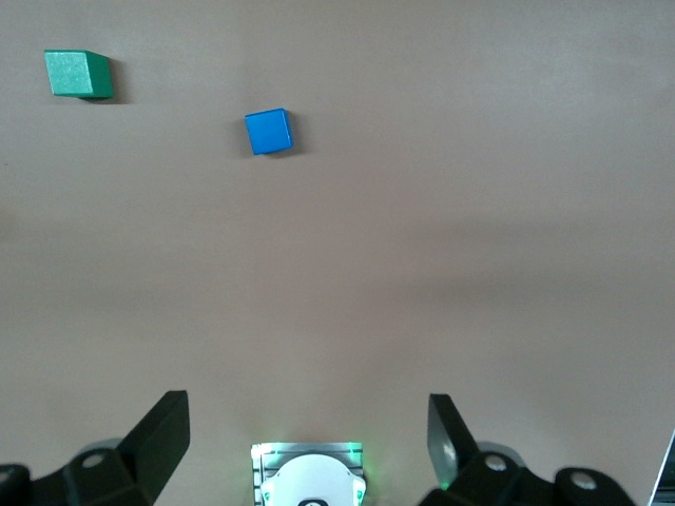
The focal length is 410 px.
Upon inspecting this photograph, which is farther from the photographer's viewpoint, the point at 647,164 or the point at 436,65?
the point at 647,164

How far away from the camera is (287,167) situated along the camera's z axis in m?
0.572

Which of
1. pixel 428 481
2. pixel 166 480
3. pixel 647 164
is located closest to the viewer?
pixel 166 480

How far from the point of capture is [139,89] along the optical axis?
1.751 feet

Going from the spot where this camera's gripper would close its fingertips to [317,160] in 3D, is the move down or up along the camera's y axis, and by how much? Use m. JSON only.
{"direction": "up", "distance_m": 0.191}

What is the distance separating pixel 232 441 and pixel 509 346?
0.501 meters

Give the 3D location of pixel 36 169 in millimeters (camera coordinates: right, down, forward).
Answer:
(-419, -118, 558)

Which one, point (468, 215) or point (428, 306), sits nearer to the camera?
point (468, 215)

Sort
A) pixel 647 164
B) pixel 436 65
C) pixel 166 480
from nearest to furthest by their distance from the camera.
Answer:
pixel 166 480 < pixel 436 65 < pixel 647 164

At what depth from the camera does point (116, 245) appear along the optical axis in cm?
59.5

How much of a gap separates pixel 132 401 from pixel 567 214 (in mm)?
756

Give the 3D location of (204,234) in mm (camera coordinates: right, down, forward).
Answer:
(-199, -30, 596)

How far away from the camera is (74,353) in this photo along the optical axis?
2.112ft

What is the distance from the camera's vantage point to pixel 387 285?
0.632m

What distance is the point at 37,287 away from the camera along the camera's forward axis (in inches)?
23.94

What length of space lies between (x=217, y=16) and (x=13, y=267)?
46.7 centimetres

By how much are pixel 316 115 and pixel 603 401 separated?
27.17 inches

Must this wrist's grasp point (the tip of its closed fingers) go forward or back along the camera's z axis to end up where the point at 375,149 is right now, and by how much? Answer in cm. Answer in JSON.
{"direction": "forward", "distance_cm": 40.6}

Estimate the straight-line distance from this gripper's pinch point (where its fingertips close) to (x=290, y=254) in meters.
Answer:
0.455

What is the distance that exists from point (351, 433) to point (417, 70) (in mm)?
592

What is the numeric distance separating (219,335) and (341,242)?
0.244m

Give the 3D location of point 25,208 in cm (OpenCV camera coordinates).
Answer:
(-44.5, -6.6, 57.3)

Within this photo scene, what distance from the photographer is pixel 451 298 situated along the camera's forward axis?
2.113 feet

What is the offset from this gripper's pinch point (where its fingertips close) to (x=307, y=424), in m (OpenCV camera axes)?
(-0.046, 0.233, 0.539)

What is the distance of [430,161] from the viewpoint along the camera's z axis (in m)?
0.579

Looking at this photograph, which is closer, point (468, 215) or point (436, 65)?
point (436, 65)

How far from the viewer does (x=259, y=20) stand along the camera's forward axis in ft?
1.694
